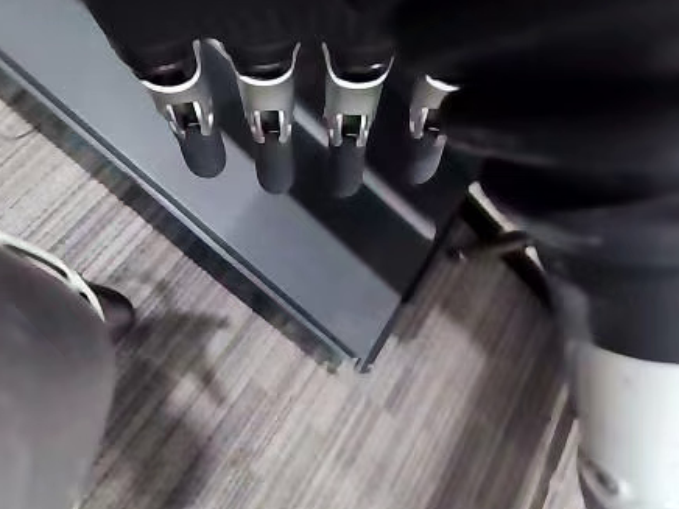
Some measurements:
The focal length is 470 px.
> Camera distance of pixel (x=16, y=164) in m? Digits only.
0.574
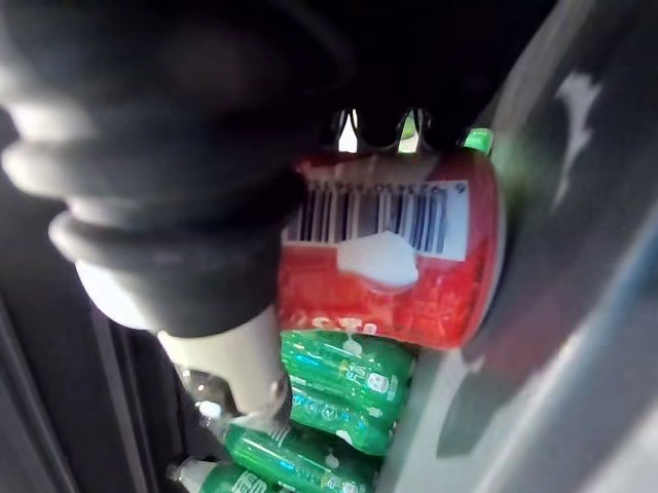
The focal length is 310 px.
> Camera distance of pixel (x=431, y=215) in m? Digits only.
0.084
